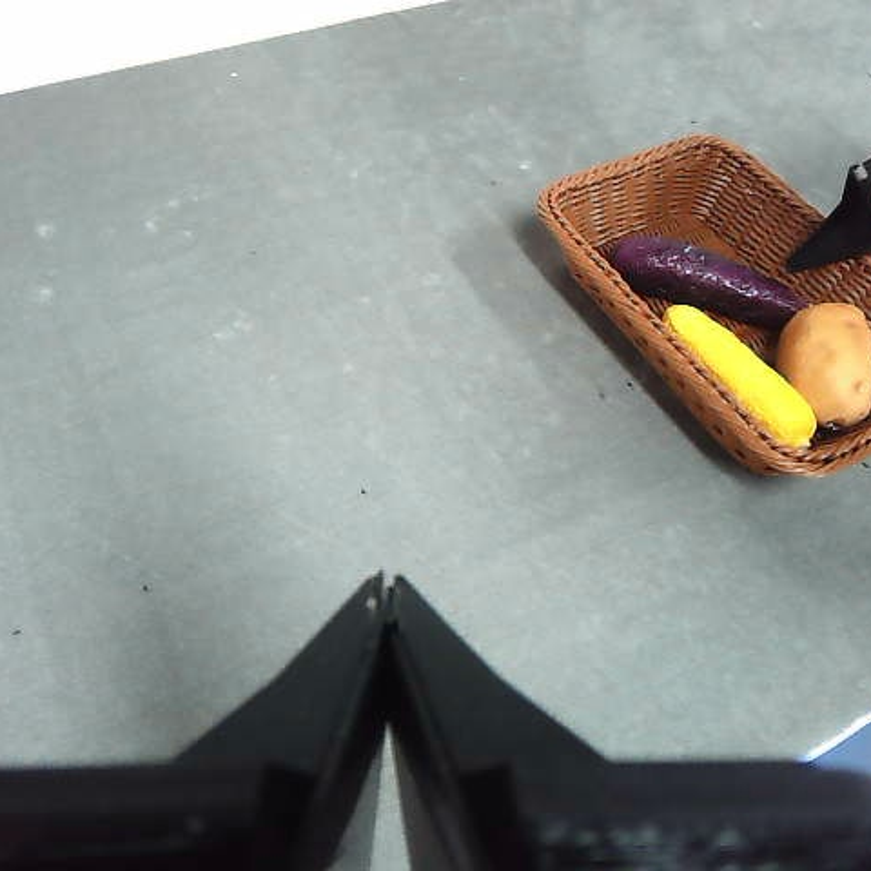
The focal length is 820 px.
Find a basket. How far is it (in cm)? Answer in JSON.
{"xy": [592, 273], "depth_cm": 56.8}
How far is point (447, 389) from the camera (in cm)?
57.7
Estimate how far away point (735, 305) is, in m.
0.591
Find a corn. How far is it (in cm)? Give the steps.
Position in the image: (737, 372)
Edge pixels: (678, 305), (810, 440)
Span in the image = √((810 − 678)² + (440 − 305)²) = 189 px
Actual span ≈ 12.2 cm
Depth = focal length × actual span / span in the image = 820 × 12.2 / 189 = 52.9 cm
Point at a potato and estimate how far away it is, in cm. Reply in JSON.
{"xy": [828, 358], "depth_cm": 53.0}
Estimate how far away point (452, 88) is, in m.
0.782
